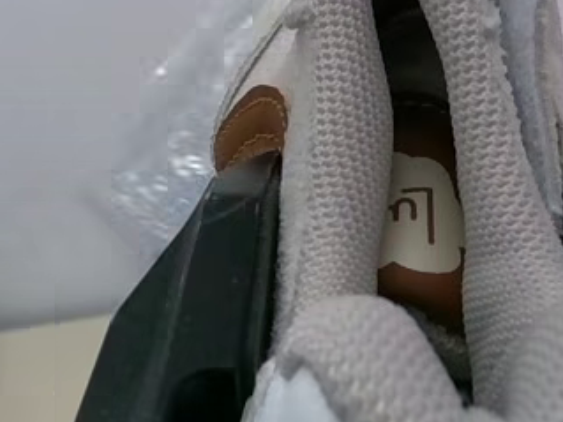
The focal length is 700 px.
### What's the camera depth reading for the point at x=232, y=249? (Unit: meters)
I'd say 0.068 metres.

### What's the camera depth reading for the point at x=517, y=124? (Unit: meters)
I'd say 0.069 metres.

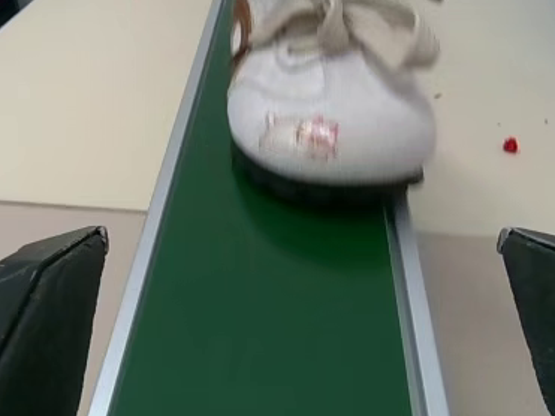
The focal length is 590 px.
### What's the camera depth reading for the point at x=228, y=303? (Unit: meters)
I'd say 0.180 metres.

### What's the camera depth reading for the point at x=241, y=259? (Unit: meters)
I'd say 0.195 metres.

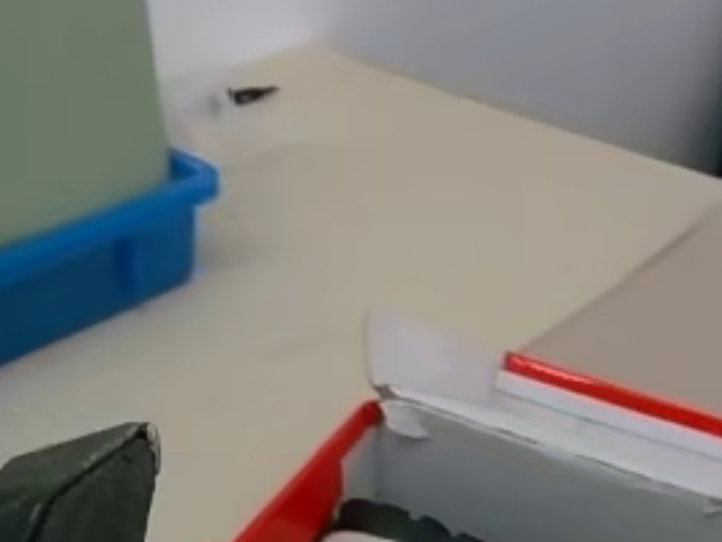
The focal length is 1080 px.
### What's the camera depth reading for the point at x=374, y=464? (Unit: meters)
I'd say 0.331 metres.

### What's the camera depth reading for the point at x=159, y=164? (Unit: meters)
I'd say 0.540 metres.

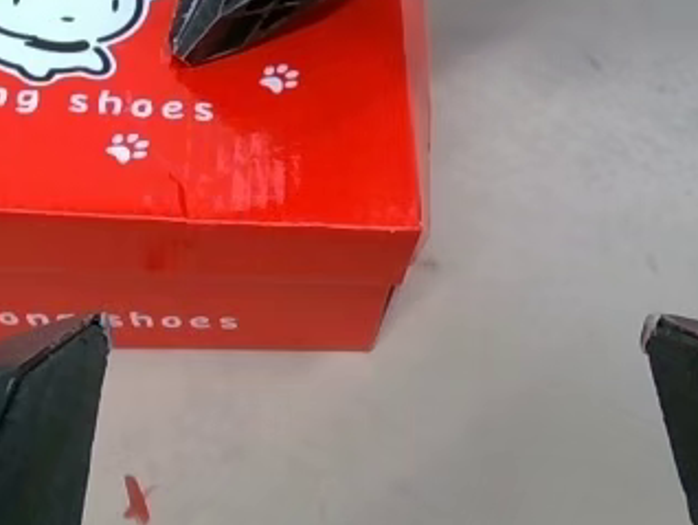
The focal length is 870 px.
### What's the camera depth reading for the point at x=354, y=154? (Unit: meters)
I'd say 0.218 metres.

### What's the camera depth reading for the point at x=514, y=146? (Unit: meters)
I'd say 0.336 metres.

